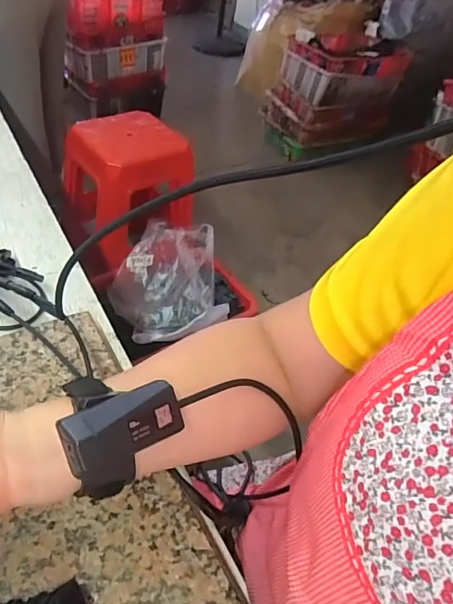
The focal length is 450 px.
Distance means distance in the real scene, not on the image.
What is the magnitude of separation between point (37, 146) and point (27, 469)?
1.529 metres

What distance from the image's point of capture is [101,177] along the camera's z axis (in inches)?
50.08

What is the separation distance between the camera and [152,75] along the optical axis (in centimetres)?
263.1

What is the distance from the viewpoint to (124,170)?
1.293 m

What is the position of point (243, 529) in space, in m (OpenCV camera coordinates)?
(0.009, 0.209, 0.406)

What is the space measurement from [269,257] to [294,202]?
0.851 feet

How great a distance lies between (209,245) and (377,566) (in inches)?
46.32

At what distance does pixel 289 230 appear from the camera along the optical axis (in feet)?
7.077

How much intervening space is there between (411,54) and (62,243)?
100.36 inches

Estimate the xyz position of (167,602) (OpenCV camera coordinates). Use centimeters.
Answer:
(-4.4, 20.8, 29.5)

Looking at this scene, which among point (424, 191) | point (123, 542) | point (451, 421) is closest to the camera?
point (451, 421)

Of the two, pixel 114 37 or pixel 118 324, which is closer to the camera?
pixel 118 324

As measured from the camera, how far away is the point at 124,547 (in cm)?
31.2

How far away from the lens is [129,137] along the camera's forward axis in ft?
4.595

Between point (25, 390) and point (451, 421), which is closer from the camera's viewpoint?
point (451, 421)

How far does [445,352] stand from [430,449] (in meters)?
0.043

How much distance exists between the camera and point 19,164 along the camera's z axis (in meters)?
0.705

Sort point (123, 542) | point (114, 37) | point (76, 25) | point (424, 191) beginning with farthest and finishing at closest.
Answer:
point (114, 37) → point (76, 25) → point (123, 542) → point (424, 191)

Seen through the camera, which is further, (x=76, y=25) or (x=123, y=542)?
(x=76, y=25)

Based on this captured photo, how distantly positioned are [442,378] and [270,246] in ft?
6.377

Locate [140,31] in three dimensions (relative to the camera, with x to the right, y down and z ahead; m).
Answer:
(-0.524, -1.487, 2.552)

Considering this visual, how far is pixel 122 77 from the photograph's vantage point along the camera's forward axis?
8.332ft

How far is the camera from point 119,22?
7.981 feet
